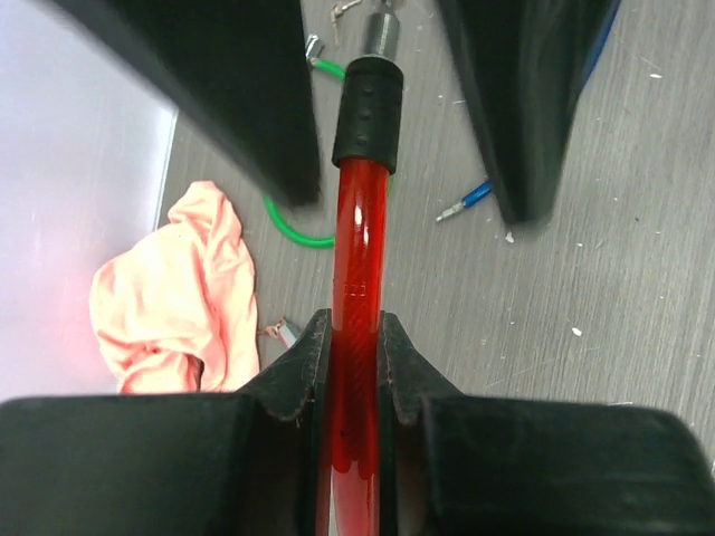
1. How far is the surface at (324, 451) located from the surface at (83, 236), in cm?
About 63.1 cm
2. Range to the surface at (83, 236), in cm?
About 59.9 cm
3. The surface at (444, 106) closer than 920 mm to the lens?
Yes
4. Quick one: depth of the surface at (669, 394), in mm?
About 365 mm
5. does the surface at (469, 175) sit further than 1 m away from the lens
No
